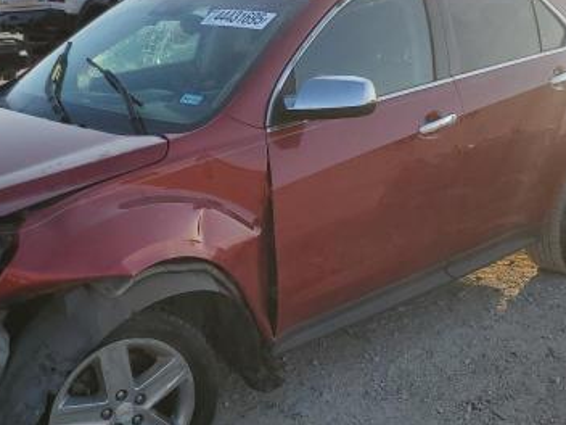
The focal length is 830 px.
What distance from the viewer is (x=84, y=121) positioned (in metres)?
3.24

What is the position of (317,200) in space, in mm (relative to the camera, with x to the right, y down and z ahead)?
(131, -46, 3243)

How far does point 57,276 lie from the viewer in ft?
8.31

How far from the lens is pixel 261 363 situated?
3193 mm

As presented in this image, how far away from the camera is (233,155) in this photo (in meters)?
3.01

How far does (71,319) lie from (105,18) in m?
2.07

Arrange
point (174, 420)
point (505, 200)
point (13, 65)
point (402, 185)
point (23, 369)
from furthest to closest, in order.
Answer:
point (13, 65)
point (505, 200)
point (402, 185)
point (174, 420)
point (23, 369)

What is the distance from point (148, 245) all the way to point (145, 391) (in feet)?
1.78

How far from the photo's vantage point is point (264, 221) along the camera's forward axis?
3.10m

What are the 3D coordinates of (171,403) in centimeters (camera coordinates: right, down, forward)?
(-41, 71, 305)

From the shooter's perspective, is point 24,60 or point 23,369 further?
point 24,60

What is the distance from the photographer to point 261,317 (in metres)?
3.16

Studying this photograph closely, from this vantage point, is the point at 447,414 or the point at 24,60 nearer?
the point at 447,414

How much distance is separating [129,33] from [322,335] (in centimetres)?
165

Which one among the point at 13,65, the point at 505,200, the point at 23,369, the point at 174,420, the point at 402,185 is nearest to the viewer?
the point at 23,369

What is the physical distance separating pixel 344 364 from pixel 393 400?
14.1 inches

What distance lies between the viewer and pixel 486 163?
13.1 ft

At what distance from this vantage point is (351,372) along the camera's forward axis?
3851 mm

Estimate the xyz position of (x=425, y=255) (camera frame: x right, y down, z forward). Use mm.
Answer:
(637, 193, 3830)

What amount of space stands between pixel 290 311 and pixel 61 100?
133cm

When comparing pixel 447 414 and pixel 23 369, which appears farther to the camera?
pixel 447 414

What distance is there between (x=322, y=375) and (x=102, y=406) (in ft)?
4.30

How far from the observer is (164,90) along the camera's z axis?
3317mm
